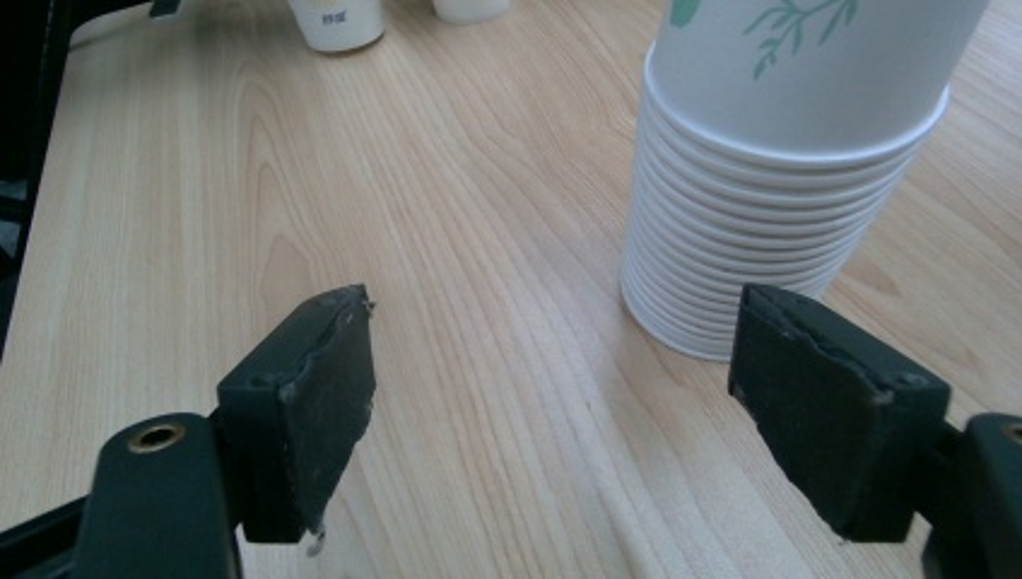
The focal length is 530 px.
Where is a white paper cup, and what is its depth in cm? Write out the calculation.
Position in the image: (336, 30)
Endpoints: (300, 26), (382, 26)
Size in the image = 382 − 300 = 82 px
Actual size ≈ 5.1 cm
Distance from the camera = focal length × actual size / size in the image = 530 × 5.1 / 82 = 33.0 cm
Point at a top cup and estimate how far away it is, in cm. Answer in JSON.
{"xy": [796, 78], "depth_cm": 11.2}
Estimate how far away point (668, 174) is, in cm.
14.4
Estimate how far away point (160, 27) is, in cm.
39.2
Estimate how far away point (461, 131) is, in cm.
28.5
